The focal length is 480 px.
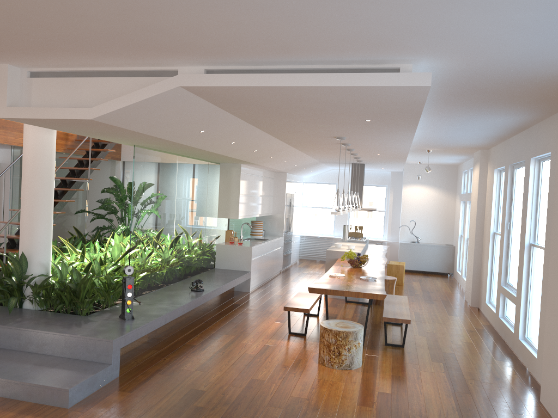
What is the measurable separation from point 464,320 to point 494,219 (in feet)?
5.46

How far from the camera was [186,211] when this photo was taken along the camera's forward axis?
7.36 meters

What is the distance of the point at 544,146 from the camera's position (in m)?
5.13

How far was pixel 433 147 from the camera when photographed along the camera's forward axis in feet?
27.1

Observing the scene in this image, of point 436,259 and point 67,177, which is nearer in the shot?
point 67,177

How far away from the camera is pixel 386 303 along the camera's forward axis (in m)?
6.42

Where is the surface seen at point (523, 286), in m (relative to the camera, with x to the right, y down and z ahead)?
(2.87, 0.91, 5.67)

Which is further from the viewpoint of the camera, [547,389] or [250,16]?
[547,389]

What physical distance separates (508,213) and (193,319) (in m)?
4.58

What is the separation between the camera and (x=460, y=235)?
441 inches

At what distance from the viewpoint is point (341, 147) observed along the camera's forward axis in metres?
7.33

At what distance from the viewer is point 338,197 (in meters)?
6.14

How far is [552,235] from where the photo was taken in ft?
14.2

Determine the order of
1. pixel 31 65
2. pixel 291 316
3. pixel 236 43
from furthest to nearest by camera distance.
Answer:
pixel 291 316, pixel 31 65, pixel 236 43

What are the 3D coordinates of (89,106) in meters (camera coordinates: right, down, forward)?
(-1.54, -0.84, 3.93)

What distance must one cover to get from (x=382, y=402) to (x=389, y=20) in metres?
3.15

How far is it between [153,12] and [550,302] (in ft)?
13.1

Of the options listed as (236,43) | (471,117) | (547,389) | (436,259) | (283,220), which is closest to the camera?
(236,43)

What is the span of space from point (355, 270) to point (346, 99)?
3813mm

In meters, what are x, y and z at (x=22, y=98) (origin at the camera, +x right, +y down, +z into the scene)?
(-2.16, -0.93, 4.08)

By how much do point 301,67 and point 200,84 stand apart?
748mm

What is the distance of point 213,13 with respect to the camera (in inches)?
102

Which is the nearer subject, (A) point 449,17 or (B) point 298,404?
(A) point 449,17
